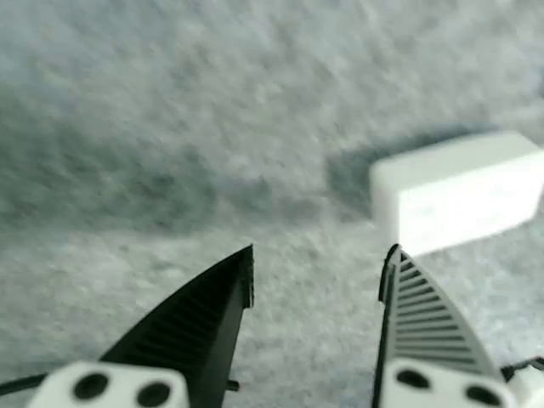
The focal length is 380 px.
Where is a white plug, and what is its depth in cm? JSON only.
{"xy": [444, 195], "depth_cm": 11.4}
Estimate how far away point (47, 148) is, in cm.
10.8
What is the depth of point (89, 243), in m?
0.128
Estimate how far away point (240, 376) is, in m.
0.188
